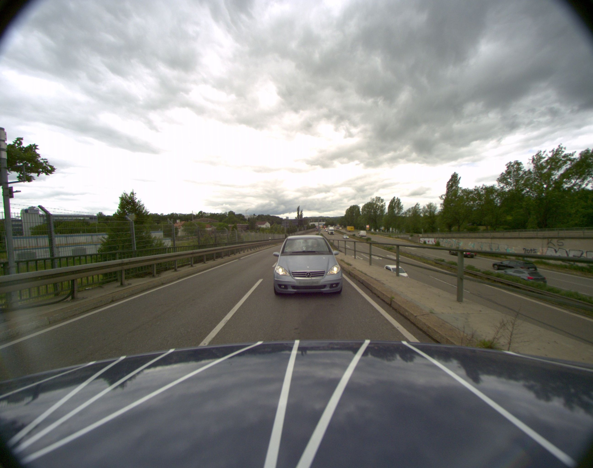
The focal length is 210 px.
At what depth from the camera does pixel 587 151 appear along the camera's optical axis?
36.9 m

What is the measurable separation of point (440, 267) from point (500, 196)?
37.5 meters

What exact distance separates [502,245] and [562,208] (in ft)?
51.7

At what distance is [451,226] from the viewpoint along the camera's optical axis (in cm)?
6913

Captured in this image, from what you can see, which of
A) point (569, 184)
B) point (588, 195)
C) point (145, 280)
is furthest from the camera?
point (569, 184)

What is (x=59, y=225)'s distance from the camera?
5.42m

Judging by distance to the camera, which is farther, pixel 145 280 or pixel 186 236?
pixel 186 236

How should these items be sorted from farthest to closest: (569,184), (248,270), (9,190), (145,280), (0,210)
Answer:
(569,184), (248,270), (145,280), (0,210), (9,190)

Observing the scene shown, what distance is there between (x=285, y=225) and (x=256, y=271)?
199 feet

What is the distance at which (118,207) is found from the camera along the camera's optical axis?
34.6ft

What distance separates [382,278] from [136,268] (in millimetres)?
7926

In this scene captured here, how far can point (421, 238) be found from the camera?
6125 centimetres

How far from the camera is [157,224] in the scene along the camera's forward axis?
9.30m

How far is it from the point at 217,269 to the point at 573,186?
61834 mm

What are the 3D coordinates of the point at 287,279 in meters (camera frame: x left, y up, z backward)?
(0.24, -1.04, -4.99)

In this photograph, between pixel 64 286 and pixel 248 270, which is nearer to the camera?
pixel 64 286

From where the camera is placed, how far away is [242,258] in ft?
53.3

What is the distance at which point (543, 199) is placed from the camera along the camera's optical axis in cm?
3961

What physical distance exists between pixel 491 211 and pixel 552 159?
12671 millimetres

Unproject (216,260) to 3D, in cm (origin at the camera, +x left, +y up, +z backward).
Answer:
(541, -162, -1394)

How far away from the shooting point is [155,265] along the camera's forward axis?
7512 millimetres

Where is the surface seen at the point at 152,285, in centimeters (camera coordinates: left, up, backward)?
(485, -163, -695)

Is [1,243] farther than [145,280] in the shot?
No
